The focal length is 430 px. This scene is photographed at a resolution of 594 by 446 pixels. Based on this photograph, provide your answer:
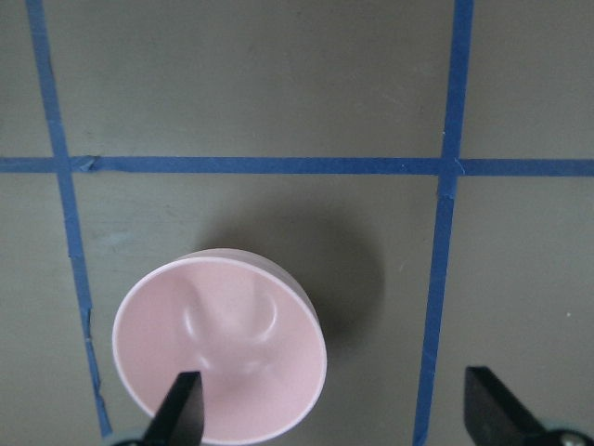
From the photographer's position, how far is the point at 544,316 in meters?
0.27

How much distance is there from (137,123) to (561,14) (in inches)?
9.28

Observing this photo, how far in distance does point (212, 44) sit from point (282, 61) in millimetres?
40

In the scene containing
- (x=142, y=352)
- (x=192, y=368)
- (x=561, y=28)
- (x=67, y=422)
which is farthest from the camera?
(x=67, y=422)

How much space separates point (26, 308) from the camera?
0.992ft

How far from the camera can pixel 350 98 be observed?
23.9 centimetres

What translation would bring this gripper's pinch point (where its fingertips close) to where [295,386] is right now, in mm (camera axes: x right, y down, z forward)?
(-14, 38, 96)

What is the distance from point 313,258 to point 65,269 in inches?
6.59

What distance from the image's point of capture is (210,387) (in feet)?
0.91

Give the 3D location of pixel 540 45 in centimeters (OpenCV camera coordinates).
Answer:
(12.6, -9.3, 22.3)

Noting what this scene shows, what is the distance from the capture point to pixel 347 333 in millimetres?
285

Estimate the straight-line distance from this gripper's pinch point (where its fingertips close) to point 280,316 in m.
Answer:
0.12

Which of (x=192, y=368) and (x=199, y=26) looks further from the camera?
(x=192, y=368)

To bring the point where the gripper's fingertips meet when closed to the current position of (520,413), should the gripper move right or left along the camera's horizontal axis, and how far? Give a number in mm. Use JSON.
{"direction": "right", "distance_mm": 47}

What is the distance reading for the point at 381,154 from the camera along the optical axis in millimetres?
247

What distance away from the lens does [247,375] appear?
285 millimetres

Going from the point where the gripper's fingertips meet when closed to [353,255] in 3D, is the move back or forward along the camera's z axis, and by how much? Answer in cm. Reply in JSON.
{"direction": "forward", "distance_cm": 10.7}

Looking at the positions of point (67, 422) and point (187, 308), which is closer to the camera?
point (187, 308)

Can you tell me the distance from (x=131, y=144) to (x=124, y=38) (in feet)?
0.19

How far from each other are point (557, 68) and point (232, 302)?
23.1 centimetres

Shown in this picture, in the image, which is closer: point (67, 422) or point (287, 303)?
point (287, 303)

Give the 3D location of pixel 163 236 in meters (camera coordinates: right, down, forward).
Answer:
(-0.086, 0.008, 0.276)

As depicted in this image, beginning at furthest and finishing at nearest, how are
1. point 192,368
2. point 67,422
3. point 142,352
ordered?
point 67,422 > point 192,368 > point 142,352

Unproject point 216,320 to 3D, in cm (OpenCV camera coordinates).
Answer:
(-5.5, 6.4, 28.9)

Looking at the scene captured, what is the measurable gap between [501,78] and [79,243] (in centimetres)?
27.3

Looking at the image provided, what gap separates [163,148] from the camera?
0.26 metres

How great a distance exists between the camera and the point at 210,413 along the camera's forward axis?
265mm
